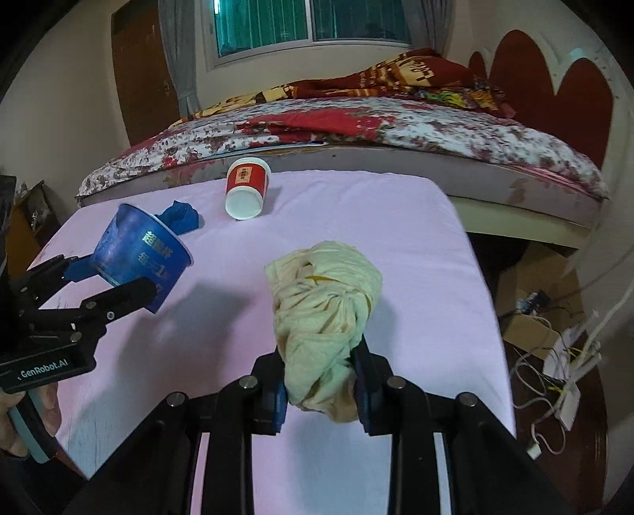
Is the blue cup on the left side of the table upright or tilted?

The blue cup is tilted.

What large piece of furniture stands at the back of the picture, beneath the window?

It is a bed with a patterned cover.

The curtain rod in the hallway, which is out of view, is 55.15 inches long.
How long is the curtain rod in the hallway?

The curtain rod in the hallway is 55.15 inches long.

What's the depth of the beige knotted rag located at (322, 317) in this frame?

~85 millimeters

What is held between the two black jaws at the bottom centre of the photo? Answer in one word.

Cloth

